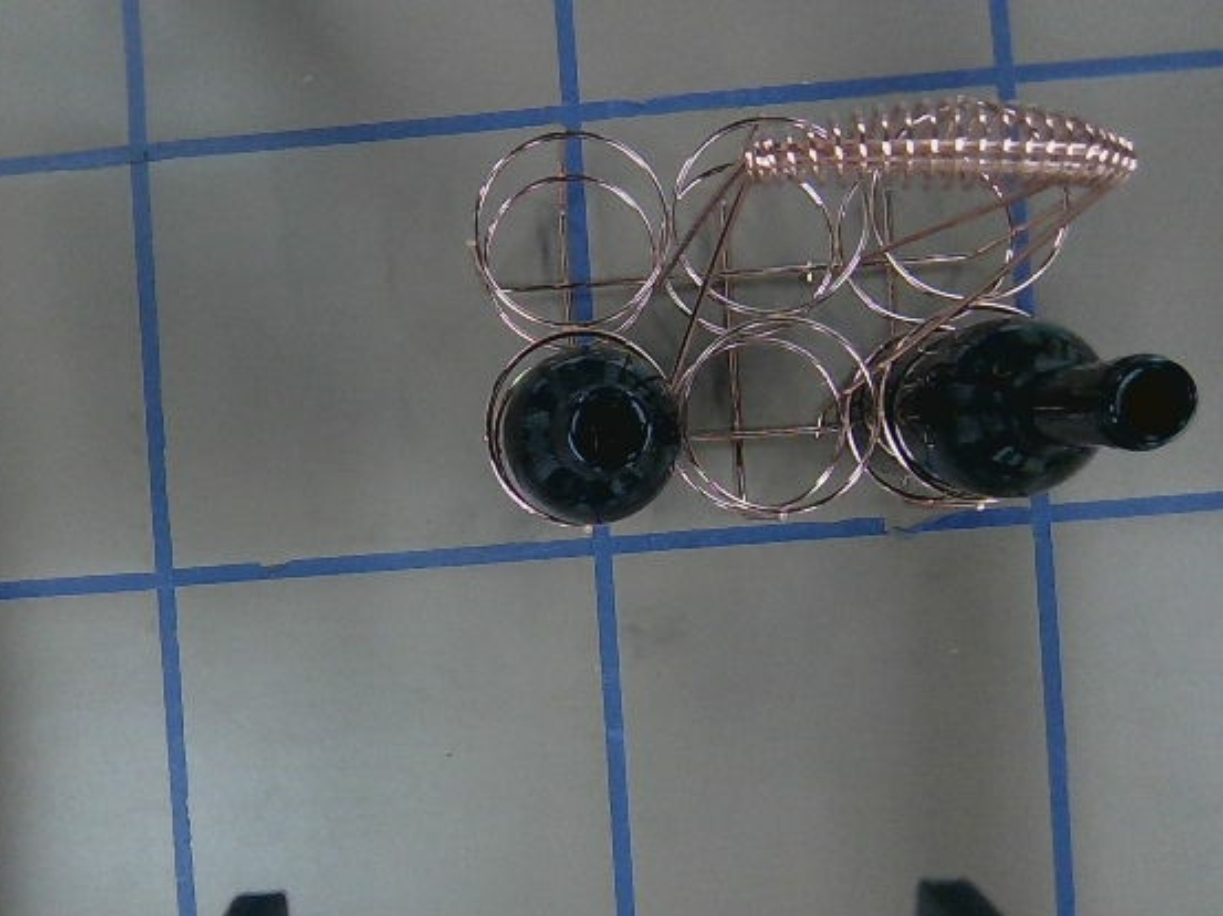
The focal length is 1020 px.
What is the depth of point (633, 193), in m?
0.558
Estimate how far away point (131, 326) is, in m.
0.571
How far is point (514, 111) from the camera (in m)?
0.560
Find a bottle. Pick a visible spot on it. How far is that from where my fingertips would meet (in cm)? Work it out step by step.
Where the fingertips would meet: at (597, 908), depth ≈ 16.0 cm
Bottle: at (998, 410), depth ≈ 38.8 cm
Ahead = object depth - fingertip depth = 38.8 - 16.0 = 22.8 cm
Right of the fingertips ≈ 16.8 cm
Down from the fingertips ≈ -10.3 cm
Distance = sqrt(ahead^2 + right^2 + down^2) = sqrt(22.8^2 + 16.8^2 + (-10.3)^2) = 30.1 cm
